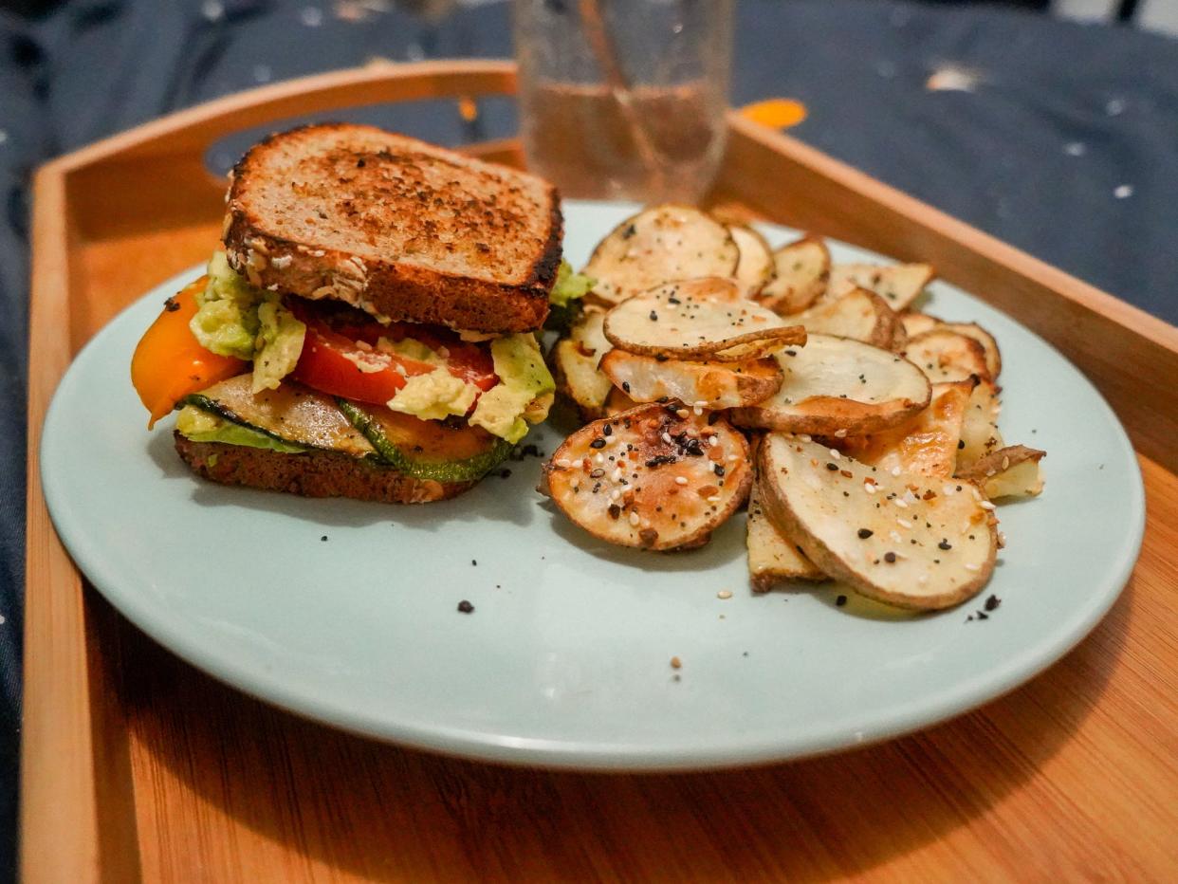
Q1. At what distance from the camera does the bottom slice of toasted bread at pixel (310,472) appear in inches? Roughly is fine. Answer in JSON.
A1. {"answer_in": 14}

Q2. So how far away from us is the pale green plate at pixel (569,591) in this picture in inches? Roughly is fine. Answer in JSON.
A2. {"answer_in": 13}

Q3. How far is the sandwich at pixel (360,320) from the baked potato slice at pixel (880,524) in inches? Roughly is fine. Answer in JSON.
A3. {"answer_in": 6}

